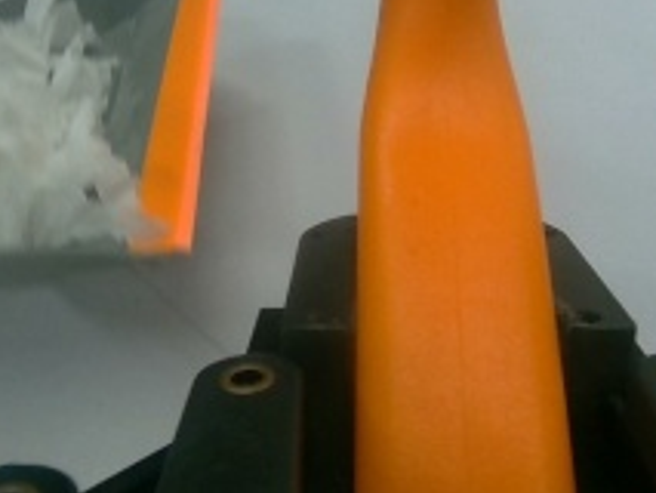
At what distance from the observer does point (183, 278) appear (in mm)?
269

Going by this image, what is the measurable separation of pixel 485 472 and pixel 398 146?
0.042 metres

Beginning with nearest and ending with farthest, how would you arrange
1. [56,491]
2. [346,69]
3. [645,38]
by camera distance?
[56,491] → [645,38] → [346,69]

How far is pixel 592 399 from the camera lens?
0.077 m

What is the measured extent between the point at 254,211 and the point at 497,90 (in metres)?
0.201

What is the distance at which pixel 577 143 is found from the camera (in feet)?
0.861

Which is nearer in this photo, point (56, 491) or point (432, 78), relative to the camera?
point (56, 491)

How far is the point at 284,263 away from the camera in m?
0.262

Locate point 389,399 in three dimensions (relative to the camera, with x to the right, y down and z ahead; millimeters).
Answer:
(7, 16, 72)

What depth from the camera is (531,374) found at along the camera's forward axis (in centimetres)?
7.1

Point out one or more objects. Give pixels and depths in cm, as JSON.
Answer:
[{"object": "dustpan", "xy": [133, 10], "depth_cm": 29.6}]

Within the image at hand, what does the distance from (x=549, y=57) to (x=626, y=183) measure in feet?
0.271

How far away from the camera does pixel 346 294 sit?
0.285ft

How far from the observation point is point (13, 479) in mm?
63

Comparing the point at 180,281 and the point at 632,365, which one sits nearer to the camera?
the point at 632,365

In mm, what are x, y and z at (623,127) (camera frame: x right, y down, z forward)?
(119, -48, 262)

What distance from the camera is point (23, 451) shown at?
0.239m

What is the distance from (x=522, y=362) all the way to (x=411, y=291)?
0.048 ft
